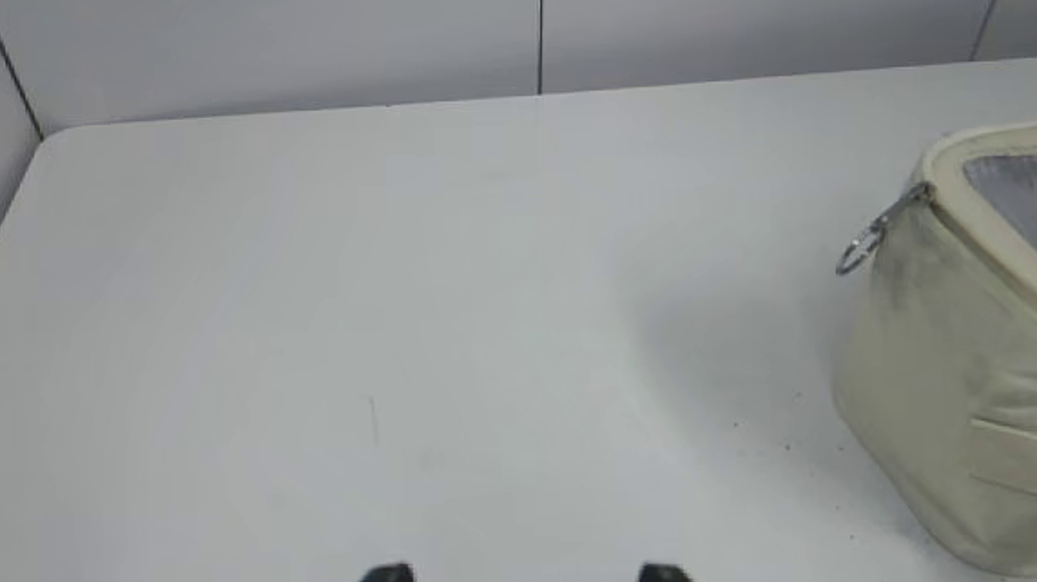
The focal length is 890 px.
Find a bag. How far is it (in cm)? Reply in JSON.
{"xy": [974, 349], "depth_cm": 34.7}
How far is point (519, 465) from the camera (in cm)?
44.6
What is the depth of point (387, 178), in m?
0.618
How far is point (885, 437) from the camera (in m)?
0.429
